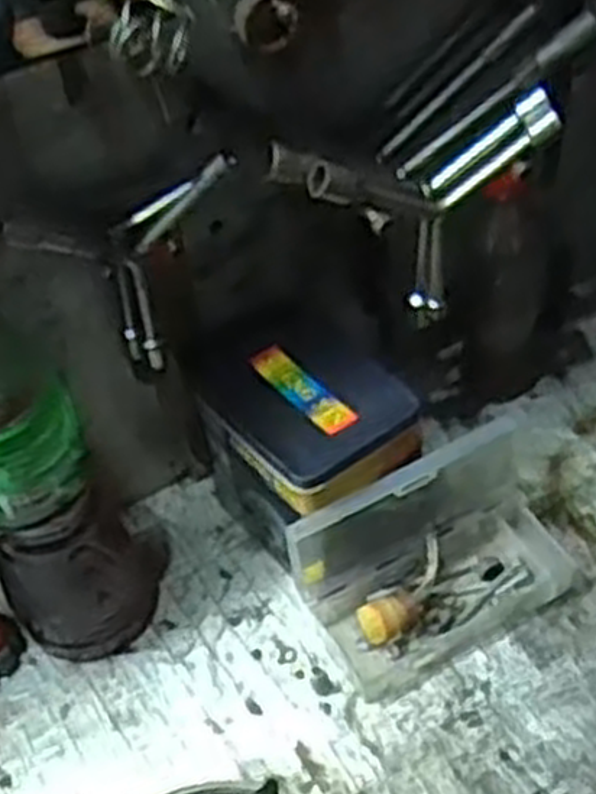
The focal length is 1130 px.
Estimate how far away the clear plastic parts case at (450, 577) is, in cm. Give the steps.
Opposite edges: (318, 620), (532, 510)
Real span ≈ 14.6 cm
Span in the image = √((532 - 318)² + (620 - 510)²) = 241 px
Distance = focal length × real span / span in the image = 1130 × 14.6 / 241 = 68.5 cm
